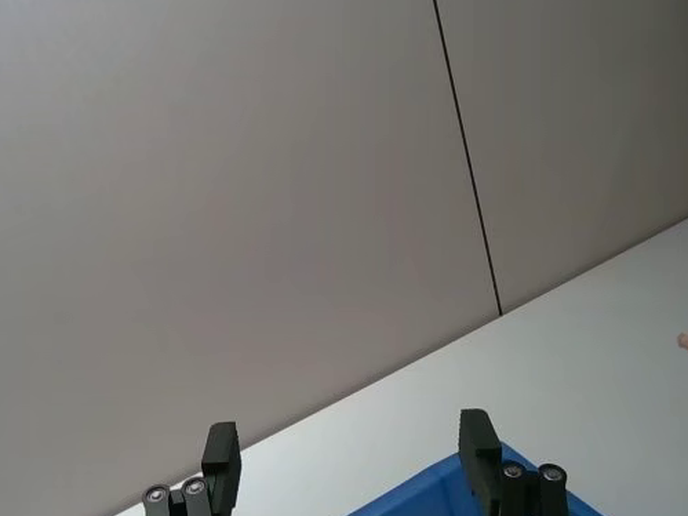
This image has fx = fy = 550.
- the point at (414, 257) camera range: 63 centimetres.
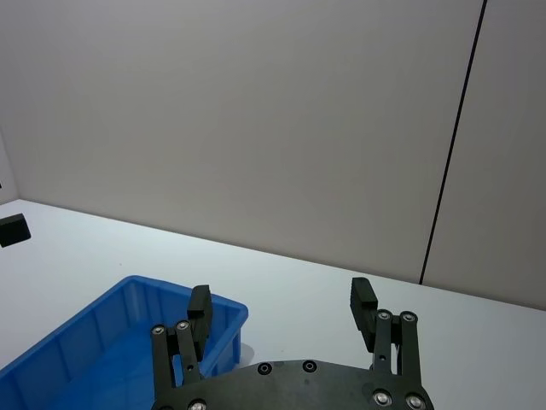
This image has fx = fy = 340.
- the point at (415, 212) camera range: 53 centimetres.
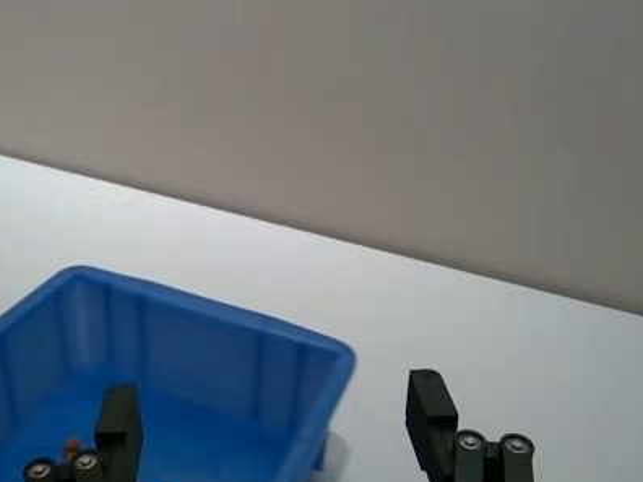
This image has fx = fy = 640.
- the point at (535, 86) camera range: 49 centimetres.
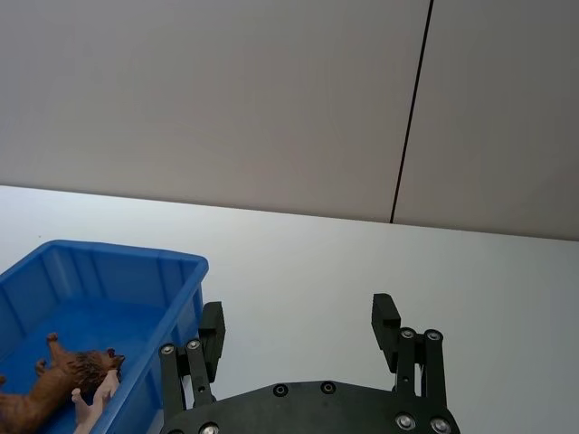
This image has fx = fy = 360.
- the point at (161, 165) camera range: 59 centimetres.
